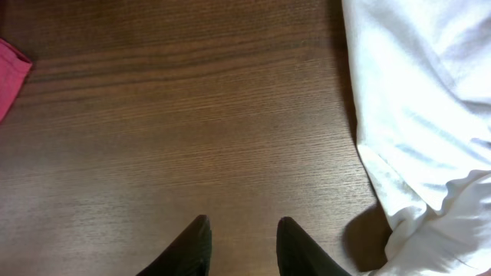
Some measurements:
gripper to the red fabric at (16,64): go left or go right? left
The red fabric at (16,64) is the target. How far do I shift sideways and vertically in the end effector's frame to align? left: 19.3 cm, up: 4.0 cm
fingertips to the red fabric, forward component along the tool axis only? ~14.2 cm
